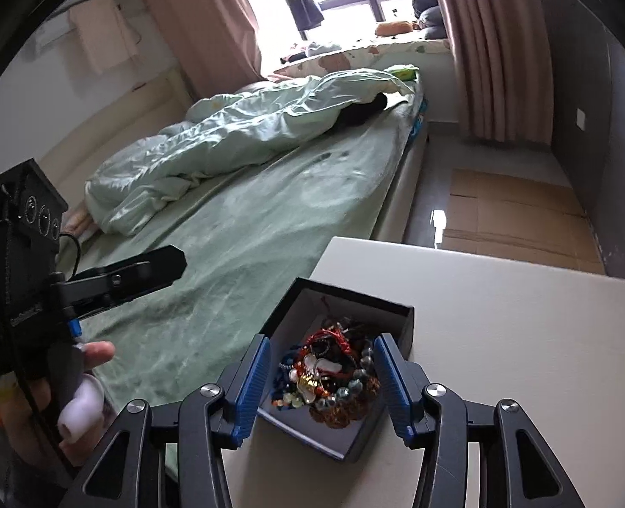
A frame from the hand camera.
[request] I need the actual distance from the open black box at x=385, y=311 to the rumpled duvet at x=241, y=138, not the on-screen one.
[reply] 60.3 centimeters
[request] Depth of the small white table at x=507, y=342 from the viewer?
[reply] 16.8 centimeters
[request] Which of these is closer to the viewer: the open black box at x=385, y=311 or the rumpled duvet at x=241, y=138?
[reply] The open black box
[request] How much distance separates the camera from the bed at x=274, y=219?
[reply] 41.2 centimeters
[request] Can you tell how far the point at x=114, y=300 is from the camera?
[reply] 9.3 centimeters
